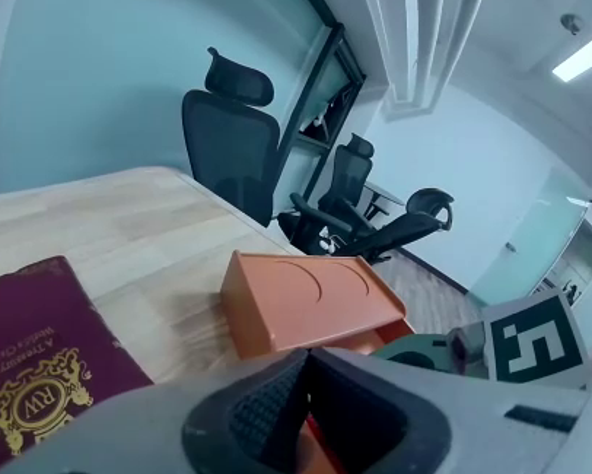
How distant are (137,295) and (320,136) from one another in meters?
2.355

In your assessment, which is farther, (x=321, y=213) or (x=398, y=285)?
(x=398, y=285)

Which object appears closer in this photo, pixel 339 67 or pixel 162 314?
pixel 162 314

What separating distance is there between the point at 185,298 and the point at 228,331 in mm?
73

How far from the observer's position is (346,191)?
82.86 inches

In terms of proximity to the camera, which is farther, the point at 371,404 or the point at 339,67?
the point at 339,67

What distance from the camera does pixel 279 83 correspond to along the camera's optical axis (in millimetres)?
1222

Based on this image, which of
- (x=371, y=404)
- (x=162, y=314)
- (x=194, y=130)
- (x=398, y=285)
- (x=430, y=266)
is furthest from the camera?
(x=430, y=266)

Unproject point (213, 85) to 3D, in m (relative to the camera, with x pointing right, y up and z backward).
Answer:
(-0.270, 0.493, -0.617)

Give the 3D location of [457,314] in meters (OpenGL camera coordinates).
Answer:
(1.941, -0.933, -2.207)

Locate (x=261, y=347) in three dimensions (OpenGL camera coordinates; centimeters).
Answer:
(-3.3, -10.4, -19.3)

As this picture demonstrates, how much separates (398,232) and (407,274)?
201.4 centimetres

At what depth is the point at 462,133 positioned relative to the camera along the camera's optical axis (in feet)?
7.682

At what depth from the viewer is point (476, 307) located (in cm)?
260.8

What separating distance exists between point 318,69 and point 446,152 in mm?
2196

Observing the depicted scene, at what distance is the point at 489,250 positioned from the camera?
2507 mm

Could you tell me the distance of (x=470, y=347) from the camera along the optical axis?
11.9 centimetres

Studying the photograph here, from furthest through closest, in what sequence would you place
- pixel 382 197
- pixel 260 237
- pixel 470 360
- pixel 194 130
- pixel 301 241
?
pixel 382 197 > pixel 301 241 > pixel 194 130 > pixel 260 237 > pixel 470 360

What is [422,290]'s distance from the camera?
2.367 meters

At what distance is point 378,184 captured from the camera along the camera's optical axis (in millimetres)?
2913

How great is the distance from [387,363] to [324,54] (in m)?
1.761

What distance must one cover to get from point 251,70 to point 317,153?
5.212ft

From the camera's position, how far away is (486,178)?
2.349 meters
